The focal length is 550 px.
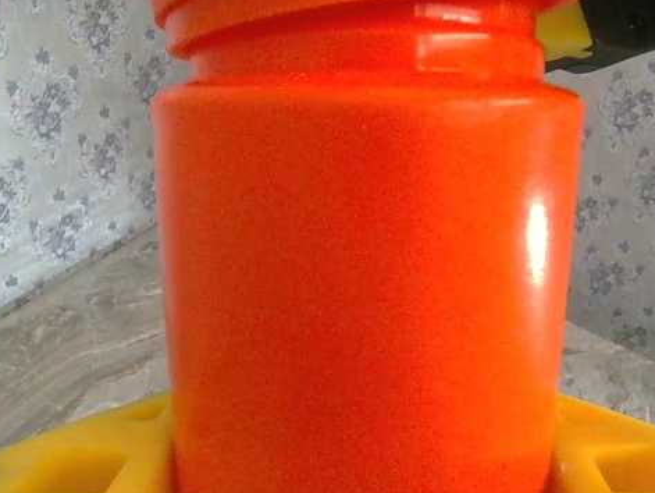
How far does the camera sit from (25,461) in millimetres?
67

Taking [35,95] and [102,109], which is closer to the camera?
[35,95]

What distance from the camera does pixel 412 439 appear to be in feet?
0.183

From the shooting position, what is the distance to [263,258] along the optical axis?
5.3 cm

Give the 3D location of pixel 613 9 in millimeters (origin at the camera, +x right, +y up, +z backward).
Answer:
(59, 49, -107)

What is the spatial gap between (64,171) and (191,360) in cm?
49.8

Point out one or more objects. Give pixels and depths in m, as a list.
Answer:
- glossy orange cylindrical bottle [359, 301]: 0.052 m

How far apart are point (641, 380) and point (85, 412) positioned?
20.60 inches

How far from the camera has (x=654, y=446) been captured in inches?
2.61

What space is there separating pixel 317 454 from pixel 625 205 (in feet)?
2.055

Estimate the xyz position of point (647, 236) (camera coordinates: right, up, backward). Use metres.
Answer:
(0.356, 0.011, -0.589)

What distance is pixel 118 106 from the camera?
523 mm

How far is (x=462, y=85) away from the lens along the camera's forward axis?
0.161ft

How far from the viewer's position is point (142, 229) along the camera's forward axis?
632 millimetres

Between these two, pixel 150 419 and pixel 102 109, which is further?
pixel 102 109

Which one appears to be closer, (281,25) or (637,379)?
(281,25)

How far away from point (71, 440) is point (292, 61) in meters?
0.055

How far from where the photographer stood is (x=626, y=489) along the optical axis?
0.220 feet
